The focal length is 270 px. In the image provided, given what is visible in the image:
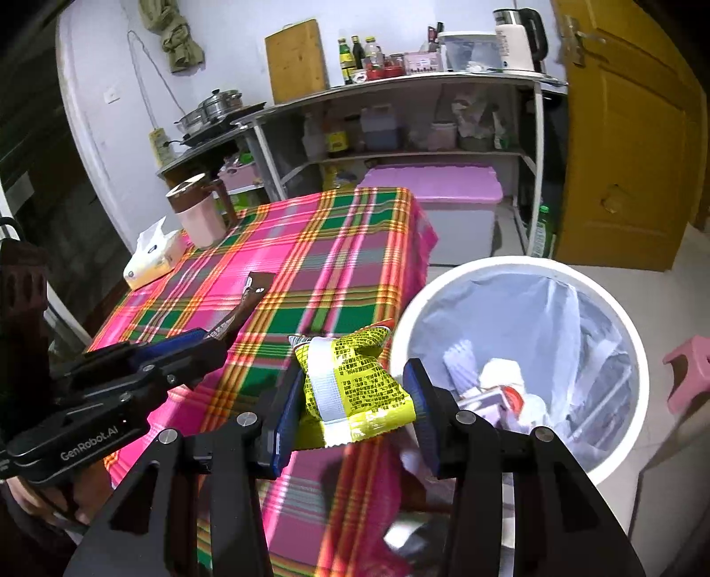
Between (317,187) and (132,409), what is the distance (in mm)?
1456

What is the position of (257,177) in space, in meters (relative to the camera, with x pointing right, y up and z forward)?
(-0.402, 0.511, 1.022)

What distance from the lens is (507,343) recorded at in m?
0.29

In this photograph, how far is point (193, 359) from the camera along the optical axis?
0.402ft

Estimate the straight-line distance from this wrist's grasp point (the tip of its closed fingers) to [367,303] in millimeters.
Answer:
148

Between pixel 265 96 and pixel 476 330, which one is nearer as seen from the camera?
pixel 476 330

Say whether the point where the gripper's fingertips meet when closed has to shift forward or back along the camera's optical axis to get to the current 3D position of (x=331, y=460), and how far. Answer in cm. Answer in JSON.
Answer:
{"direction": "forward", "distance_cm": 4.0}

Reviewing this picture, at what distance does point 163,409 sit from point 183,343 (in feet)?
0.50

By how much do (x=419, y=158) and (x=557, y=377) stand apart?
1075mm

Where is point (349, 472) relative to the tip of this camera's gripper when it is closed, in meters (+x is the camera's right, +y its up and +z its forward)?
(-0.004, -0.083, 0.031)

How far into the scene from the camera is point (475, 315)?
0.28 m

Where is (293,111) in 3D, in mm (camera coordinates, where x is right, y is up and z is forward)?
(-290, 917, 1091)

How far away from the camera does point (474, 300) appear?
0.28m

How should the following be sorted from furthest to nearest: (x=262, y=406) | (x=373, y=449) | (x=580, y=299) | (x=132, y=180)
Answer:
(x=132, y=180) → (x=580, y=299) → (x=373, y=449) → (x=262, y=406)

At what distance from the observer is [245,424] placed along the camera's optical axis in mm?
73

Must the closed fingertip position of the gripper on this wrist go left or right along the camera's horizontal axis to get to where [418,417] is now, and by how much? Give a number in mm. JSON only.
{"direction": "right", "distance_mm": 23}

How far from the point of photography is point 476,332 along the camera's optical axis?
0.955ft

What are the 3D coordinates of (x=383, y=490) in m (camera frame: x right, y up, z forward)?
(0.022, -0.140, 0.163)

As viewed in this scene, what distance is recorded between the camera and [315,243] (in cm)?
38.4

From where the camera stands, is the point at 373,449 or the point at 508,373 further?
the point at 508,373

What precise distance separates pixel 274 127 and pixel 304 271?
38.71 inches

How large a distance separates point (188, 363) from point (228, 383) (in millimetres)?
135

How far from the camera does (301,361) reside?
0.11 meters

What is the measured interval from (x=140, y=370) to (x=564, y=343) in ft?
1.24

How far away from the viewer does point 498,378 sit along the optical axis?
0.26m

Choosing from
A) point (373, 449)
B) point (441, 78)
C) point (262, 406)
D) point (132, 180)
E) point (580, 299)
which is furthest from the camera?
point (132, 180)
